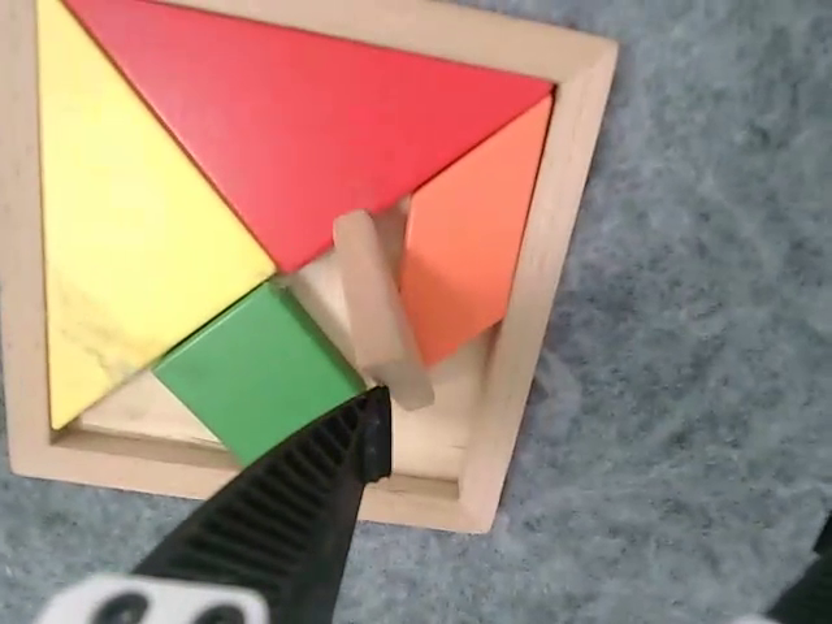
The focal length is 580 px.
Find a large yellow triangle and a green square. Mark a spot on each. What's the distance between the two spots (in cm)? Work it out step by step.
Large yellow triangle: at (124, 221), depth ~ 12.4 cm
Green square: at (261, 371), depth ~ 13.7 cm
Difference in the image plane ~ 4.2 cm
Depth difference = 13.7 - 12.4 = 1.3 cm
Distance = sqrt(difference in the image plane**2 + depth difference**2) = sqrt(4.2**2 + 1.3**2) = 4.4 cm
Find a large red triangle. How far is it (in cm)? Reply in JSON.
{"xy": [313, 130], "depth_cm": 11.9}
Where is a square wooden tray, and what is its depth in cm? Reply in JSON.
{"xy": [572, 195], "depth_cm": 12.6}
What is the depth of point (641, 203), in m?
0.137
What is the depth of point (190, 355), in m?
0.134
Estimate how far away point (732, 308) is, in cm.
14.6
